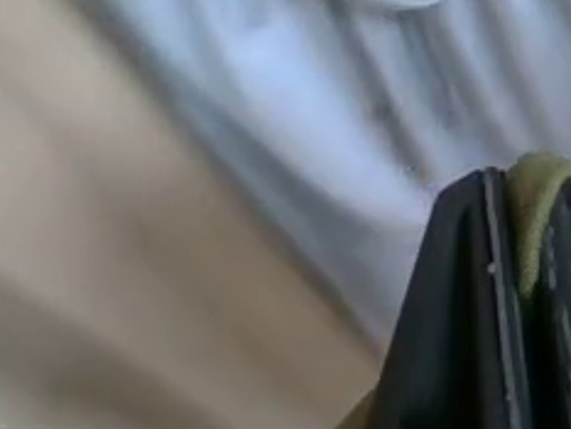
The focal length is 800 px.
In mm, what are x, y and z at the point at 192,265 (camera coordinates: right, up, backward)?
(-84, -49, -790)

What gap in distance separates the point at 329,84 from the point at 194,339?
406 millimetres

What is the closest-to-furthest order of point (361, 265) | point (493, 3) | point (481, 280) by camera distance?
1. point (481, 280)
2. point (493, 3)
3. point (361, 265)

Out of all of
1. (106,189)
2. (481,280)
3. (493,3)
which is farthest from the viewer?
(106,189)

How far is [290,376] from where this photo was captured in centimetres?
104.9

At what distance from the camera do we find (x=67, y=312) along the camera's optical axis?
2.651 ft

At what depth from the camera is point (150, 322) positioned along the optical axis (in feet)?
2.85

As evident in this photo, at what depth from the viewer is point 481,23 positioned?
1.745 ft

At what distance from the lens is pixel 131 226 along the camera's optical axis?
0.74m

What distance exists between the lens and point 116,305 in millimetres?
830

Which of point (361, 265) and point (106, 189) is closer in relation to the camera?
point (106, 189)

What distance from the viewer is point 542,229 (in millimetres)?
105

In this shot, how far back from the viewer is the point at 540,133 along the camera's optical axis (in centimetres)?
60.4

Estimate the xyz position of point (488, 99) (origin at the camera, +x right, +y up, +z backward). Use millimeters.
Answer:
(155, 89, -597)

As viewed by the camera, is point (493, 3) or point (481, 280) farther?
point (493, 3)

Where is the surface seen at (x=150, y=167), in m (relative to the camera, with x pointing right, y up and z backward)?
(-0.101, 0.037, -0.659)

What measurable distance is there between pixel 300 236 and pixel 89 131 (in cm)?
27.0

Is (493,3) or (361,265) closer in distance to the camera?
(493,3)

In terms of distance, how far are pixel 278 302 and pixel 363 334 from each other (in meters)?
0.16

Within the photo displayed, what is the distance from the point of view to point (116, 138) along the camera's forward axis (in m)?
0.62

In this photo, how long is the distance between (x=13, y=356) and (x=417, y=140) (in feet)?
1.32

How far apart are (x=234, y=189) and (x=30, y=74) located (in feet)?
0.71

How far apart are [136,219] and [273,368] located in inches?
14.60
